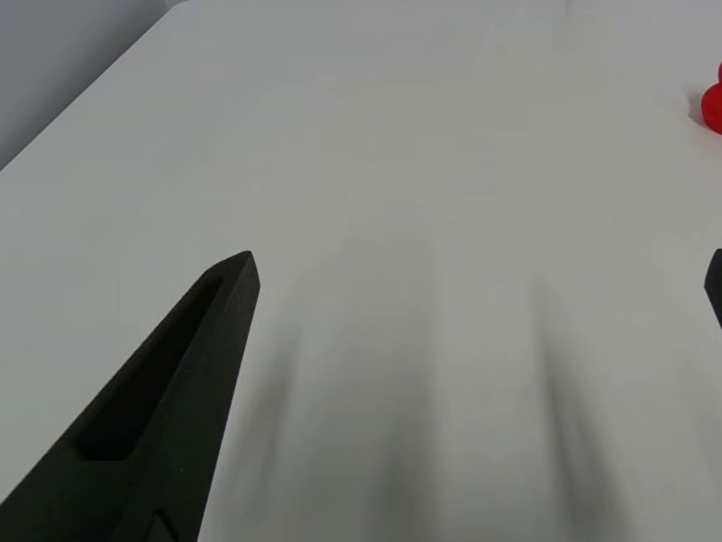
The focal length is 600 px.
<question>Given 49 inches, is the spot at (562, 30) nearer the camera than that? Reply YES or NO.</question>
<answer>YES</answer>
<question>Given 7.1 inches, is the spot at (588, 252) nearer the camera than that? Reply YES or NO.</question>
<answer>NO</answer>
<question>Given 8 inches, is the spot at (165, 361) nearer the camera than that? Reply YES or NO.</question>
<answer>YES</answer>
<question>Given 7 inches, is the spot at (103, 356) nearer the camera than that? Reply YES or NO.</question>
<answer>NO</answer>
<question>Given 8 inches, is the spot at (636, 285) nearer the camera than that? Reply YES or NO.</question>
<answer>NO</answer>
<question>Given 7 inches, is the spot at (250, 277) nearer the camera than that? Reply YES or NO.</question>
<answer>YES</answer>
